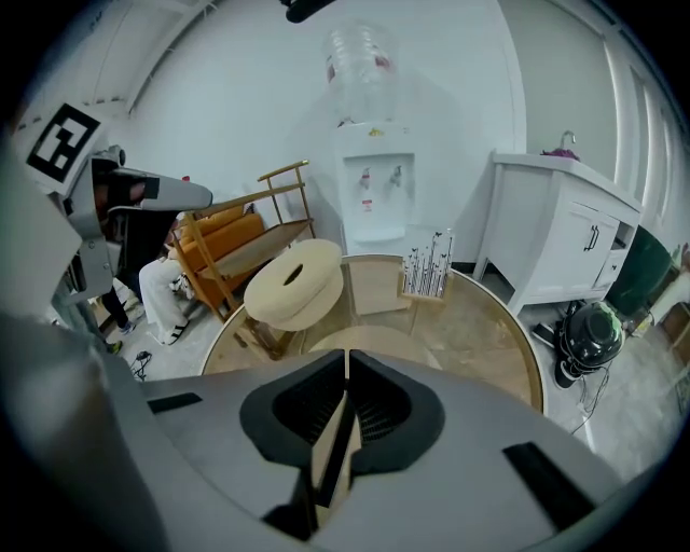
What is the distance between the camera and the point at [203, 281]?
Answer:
71.1 centimetres
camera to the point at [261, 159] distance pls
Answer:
92.2 centimetres
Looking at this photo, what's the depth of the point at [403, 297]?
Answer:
33.3 centimetres
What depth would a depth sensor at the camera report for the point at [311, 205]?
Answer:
105.9 centimetres
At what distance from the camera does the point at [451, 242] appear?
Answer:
26.4 centimetres
